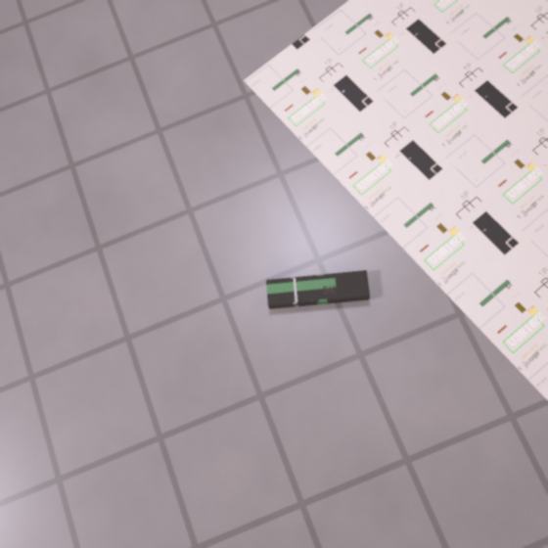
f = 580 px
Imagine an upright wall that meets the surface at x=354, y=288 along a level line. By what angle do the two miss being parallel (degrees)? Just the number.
90
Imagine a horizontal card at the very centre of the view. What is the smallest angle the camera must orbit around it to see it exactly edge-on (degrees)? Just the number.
74
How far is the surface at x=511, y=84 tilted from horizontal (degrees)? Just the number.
0
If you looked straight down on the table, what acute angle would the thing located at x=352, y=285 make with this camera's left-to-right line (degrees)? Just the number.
4
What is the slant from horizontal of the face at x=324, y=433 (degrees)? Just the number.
0
